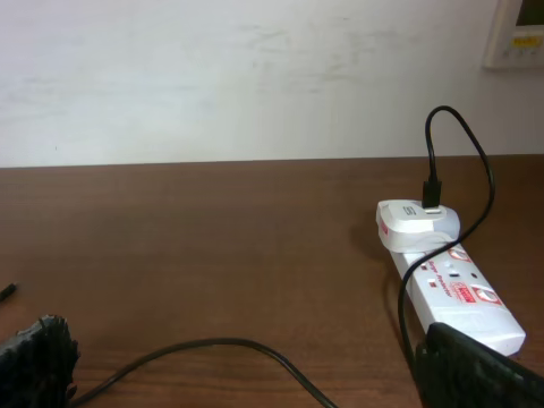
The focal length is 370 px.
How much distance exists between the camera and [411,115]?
597mm

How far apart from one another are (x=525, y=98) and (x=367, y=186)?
29.4 cm

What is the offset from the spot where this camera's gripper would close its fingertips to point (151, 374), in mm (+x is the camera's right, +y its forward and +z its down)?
(-86, 179, 95)

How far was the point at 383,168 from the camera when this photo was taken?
1.957 feet

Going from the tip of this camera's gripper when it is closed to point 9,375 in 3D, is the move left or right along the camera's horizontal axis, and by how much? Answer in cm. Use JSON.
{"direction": "left", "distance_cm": 4.5}

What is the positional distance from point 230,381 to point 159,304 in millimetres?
107

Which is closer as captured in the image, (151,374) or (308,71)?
(151,374)

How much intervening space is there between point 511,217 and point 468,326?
0.815ft

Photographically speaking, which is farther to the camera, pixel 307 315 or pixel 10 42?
pixel 10 42

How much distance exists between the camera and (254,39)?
53.4 centimetres

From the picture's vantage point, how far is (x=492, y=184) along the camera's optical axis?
0.52 m

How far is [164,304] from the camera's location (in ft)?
1.10

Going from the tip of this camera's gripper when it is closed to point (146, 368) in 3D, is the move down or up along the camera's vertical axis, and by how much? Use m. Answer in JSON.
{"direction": "down", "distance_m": 0.093}

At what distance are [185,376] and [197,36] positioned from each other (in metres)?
0.46

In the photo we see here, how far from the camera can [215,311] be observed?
33.0 centimetres

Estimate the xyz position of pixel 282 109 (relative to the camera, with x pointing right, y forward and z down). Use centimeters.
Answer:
(1.6, 58.7, -15.0)

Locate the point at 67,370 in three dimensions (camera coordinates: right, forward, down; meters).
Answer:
(-0.052, 0.089, 0.042)

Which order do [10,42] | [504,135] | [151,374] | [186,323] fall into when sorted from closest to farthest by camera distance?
[151,374]
[186,323]
[10,42]
[504,135]

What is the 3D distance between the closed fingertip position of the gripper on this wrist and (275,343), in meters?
0.22

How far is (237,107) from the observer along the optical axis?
58.2cm

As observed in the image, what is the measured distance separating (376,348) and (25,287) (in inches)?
13.39

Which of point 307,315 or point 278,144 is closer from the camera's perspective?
point 307,315

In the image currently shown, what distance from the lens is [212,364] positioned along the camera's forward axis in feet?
0.92

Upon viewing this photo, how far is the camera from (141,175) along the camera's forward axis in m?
0.59

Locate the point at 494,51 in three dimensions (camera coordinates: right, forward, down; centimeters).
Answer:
(31.8, 54.2, -21.8)

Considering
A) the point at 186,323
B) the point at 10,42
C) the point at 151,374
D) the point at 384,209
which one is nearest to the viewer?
the point at 151,374

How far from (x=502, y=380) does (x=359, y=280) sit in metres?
0.30
